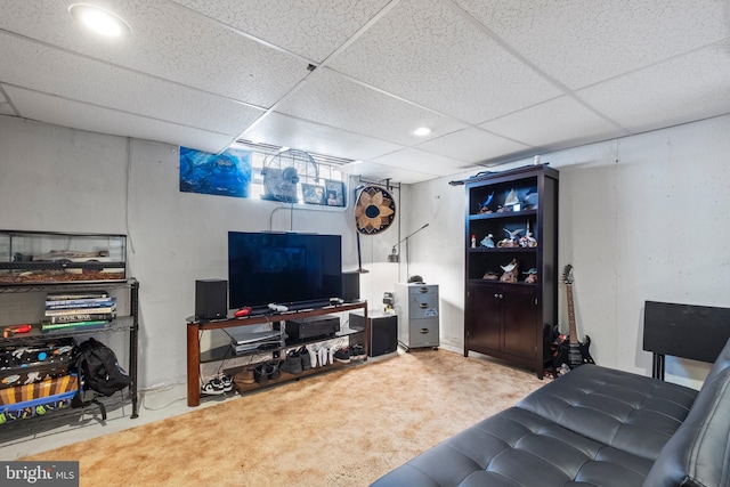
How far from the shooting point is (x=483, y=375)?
320 centimetres

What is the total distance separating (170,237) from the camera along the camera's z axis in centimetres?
301

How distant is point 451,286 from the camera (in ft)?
14.3

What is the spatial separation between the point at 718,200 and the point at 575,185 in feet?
3.26

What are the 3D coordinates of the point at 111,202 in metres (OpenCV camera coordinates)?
(-2.12, -0.34, 2.75)

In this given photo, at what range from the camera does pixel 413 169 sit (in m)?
4.04

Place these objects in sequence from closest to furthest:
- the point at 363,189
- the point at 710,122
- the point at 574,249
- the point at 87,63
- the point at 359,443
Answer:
the point at 87,63 < the point at 359,443 < the point at 710,122 < the point at 574,249 < the point at 363,189

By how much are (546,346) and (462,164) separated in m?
2.12

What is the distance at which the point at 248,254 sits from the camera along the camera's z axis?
306cm

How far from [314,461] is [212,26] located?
7.53ft

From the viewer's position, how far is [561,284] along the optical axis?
3.33m

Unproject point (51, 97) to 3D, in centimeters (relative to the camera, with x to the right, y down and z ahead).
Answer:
(-197, -92, 207)

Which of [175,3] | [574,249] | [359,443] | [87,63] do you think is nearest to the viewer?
[175,3]

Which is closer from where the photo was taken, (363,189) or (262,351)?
(262,351)

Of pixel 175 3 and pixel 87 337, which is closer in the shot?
pixel 175 3

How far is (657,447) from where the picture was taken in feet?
4.33

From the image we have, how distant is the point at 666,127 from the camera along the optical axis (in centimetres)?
269

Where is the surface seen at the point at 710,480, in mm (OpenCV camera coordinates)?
(676, 465, 645)

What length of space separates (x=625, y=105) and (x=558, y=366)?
2288 millimetres

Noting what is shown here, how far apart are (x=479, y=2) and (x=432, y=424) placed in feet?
8.03

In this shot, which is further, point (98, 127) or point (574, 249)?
point (574, 249)

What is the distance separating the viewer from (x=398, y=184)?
4.84m

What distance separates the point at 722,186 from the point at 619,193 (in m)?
0.63
